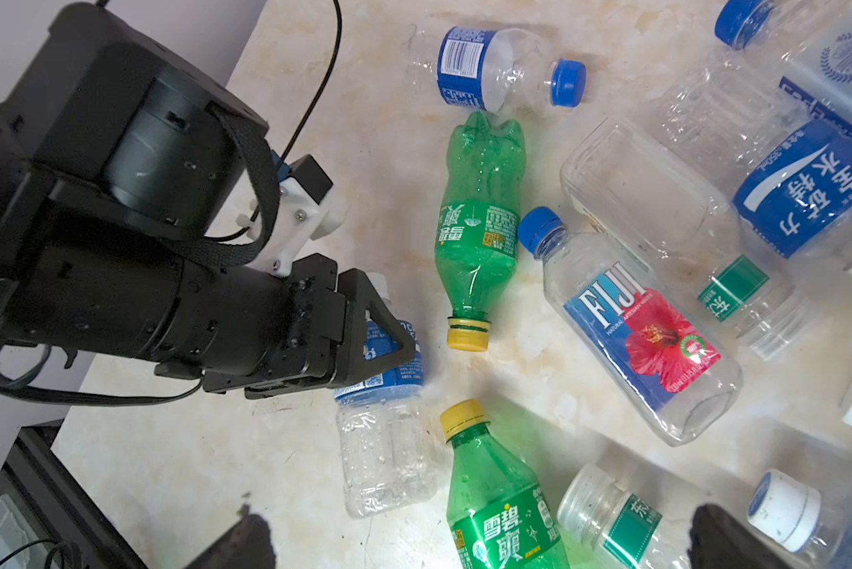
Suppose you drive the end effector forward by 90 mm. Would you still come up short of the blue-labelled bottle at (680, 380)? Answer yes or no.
Yes
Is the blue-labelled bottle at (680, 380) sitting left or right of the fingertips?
Right
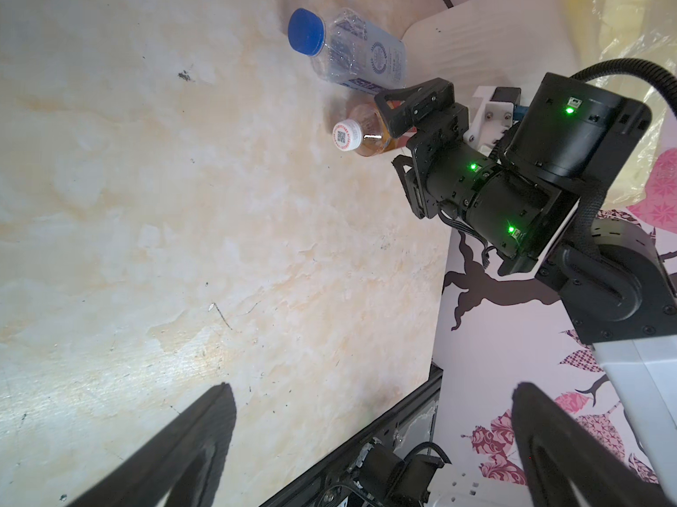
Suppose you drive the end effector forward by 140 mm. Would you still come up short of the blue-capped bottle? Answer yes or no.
Yes
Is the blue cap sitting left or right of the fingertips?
Left
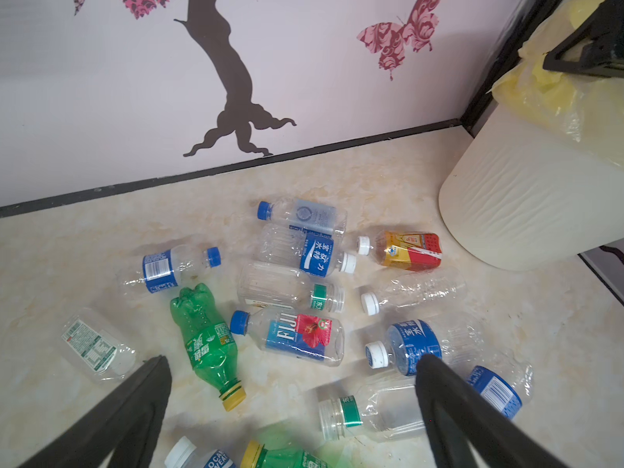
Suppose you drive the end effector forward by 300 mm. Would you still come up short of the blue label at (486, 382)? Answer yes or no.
No
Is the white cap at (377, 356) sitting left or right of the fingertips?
Right
